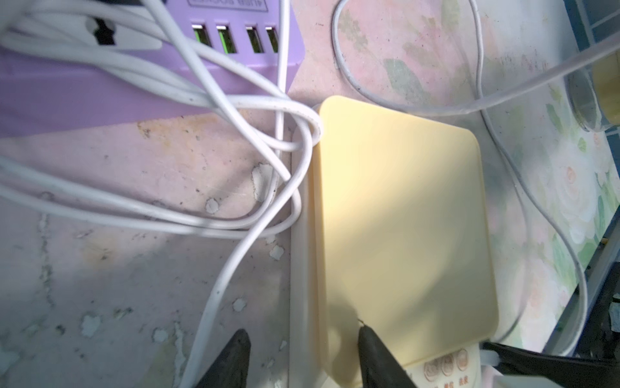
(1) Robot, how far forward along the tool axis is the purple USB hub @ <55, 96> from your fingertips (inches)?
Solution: Still 0.7 in.
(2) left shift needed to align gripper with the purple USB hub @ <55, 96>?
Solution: yep
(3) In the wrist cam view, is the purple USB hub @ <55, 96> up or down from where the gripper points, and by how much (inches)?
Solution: Move 3.4 in up.
